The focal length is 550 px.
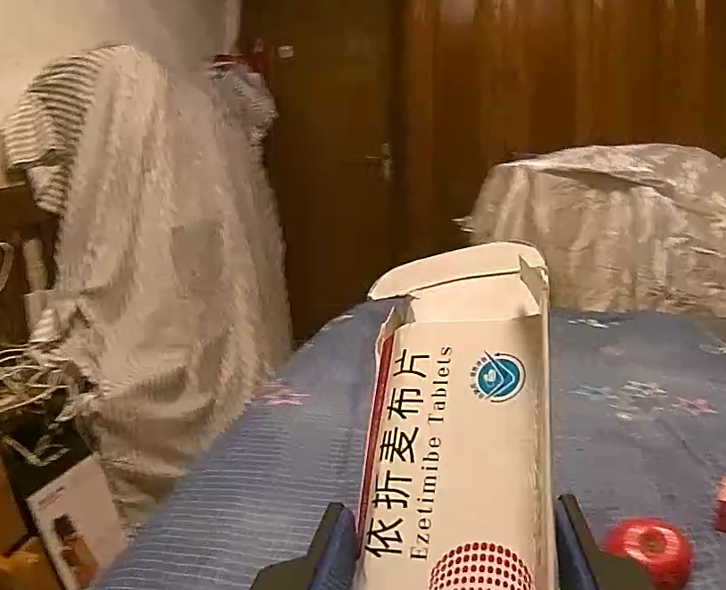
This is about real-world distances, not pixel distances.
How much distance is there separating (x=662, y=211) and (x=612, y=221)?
159 millimetres

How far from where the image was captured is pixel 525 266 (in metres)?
0.140

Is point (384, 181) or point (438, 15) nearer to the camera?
point (438, 15)

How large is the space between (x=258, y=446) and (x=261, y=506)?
0.418 ft

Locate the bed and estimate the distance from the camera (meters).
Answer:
[288,510], 0.472 meters

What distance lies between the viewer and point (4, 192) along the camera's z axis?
3.886 feet

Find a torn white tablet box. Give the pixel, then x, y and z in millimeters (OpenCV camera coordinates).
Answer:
(458, 510), at (17, 40, 96)

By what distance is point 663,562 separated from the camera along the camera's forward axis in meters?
0.300

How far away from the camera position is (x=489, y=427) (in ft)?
0.355

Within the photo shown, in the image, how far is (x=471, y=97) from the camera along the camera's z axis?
1.972 metres

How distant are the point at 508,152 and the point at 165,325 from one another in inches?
53.75

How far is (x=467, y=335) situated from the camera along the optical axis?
0.419 feet

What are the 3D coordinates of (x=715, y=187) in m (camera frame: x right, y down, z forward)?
(1.127, -0.401, 1.511)

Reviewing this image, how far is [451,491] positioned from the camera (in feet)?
0.326

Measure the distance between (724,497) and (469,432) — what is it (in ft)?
1.460

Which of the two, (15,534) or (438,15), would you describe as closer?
(15,534)

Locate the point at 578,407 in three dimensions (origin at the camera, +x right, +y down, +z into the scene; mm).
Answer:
(291, 149, 692)

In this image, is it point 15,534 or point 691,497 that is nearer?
point 691,497

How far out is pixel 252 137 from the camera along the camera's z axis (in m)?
2.300
